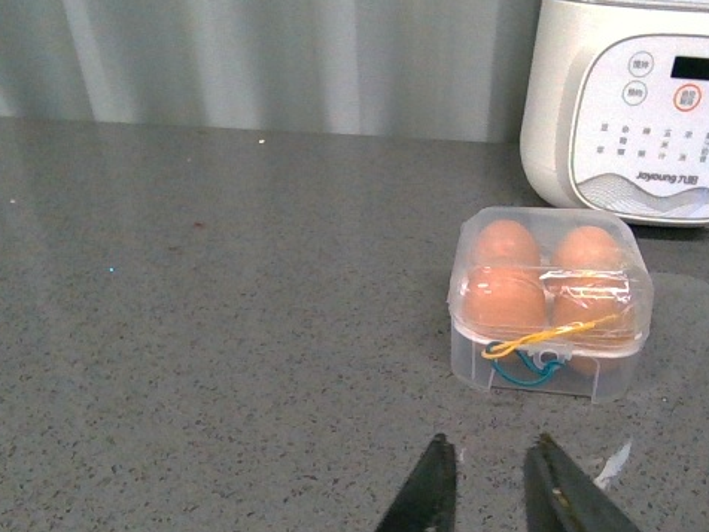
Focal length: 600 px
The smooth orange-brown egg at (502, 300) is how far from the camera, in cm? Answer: Approximately 28.7 cm.
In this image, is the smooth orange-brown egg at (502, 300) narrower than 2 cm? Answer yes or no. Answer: no
